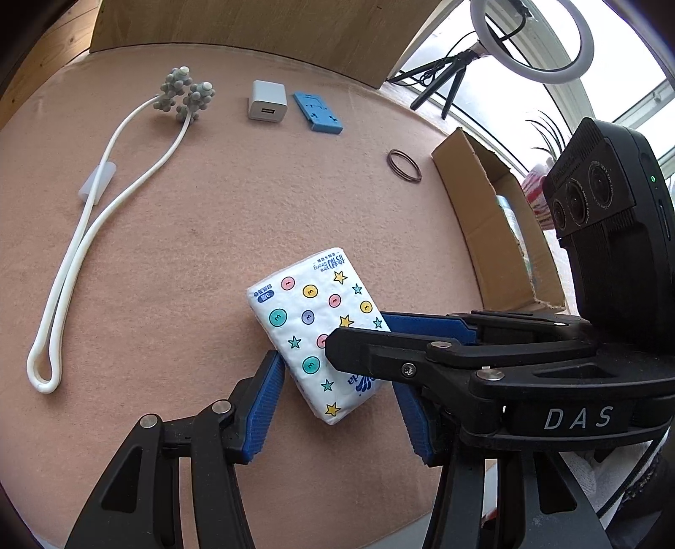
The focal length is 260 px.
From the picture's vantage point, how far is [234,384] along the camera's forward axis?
11.9 cm

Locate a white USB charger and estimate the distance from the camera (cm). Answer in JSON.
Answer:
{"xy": [267, 101], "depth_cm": 18.1}

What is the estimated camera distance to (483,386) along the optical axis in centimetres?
5.3

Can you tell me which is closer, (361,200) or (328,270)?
(328,270)

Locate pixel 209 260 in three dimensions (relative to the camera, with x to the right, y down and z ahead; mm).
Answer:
(-75, -16, 136)

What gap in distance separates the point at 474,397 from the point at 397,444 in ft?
0.396

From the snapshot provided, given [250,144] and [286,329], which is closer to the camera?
[286,329]

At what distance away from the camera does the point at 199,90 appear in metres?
0.132

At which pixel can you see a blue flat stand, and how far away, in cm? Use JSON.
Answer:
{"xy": [317, 112], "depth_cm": 23.0}

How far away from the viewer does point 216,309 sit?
0.129m

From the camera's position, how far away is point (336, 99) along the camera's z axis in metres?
0.275

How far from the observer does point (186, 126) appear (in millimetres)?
147

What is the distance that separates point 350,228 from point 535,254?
32.0 cm

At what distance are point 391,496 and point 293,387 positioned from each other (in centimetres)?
10.4

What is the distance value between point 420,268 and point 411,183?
110 mm

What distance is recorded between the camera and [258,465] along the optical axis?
10.7 centimetres

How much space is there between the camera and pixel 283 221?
0.557ft

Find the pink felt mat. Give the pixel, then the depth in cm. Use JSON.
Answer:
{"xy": [190, 254], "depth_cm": 13.2}

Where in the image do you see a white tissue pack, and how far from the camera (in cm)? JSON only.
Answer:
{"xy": [308, 304], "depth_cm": 11.3}

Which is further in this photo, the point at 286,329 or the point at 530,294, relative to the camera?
the point at 530,294

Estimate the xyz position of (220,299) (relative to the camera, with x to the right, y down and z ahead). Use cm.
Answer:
(-6.5, 0.6, 13.2)

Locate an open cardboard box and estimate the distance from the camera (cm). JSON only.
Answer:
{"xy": [477, 203], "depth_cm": 25.5}
